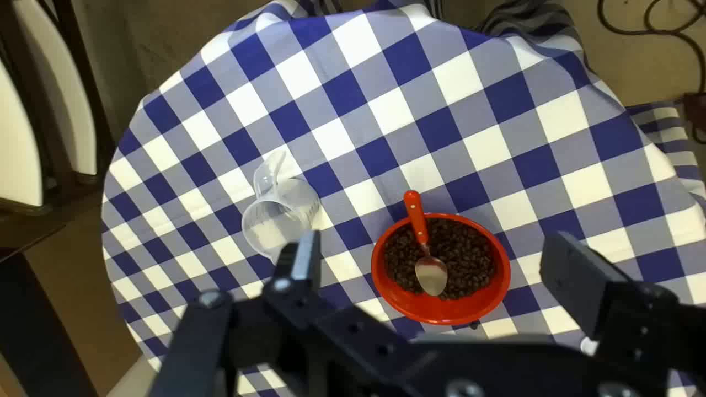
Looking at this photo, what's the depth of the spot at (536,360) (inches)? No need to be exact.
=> 4 in
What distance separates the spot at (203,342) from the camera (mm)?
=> 90 mm
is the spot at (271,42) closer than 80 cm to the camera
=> yes
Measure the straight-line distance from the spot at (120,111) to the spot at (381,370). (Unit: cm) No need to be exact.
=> 175 cm
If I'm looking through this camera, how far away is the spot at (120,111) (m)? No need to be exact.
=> 1.55 m
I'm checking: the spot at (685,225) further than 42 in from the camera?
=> no
